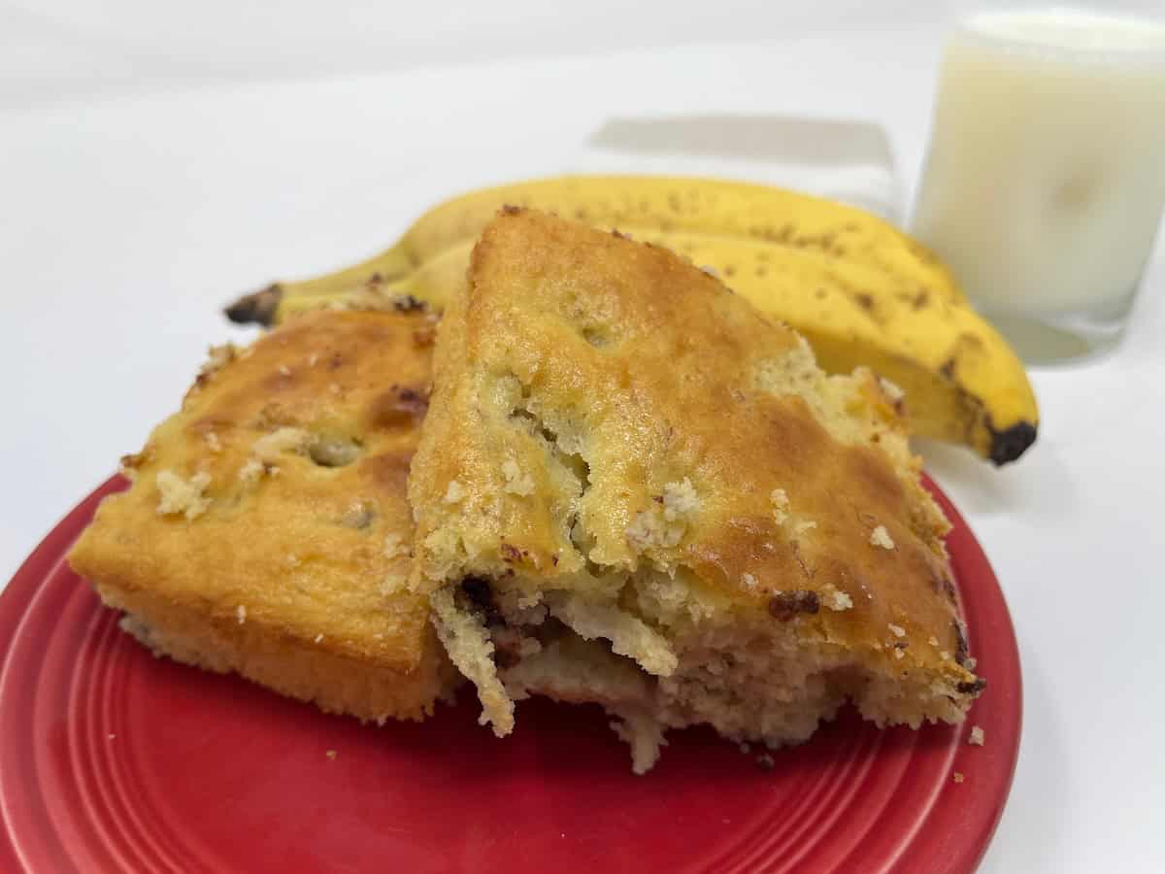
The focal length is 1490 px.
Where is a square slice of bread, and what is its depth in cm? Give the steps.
Pixel: (670, 507)
Edges: (442, 330), (959, 717)
Size in pixels = sqrt((959 - 442)^2 + (717 - 330)^2) = 646 px
Physical size: about 9.5 cm
Depth = focal length * physical size / size in pixels = 1490 * 9.5 / 646 = 21.9 cm
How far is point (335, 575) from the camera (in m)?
0.228
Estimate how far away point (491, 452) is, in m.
0.212
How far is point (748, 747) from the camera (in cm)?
22.7
